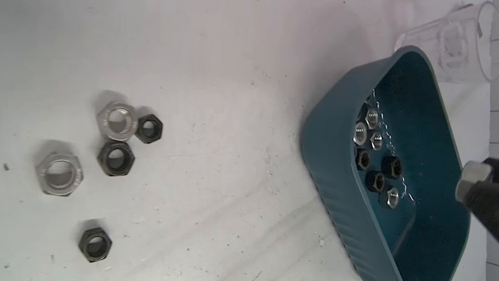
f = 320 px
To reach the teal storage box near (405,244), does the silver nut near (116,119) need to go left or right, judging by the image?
right
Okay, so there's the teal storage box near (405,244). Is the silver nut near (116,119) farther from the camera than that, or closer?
closer
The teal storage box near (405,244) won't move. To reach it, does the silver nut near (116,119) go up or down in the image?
down
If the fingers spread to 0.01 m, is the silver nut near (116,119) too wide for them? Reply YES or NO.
YES
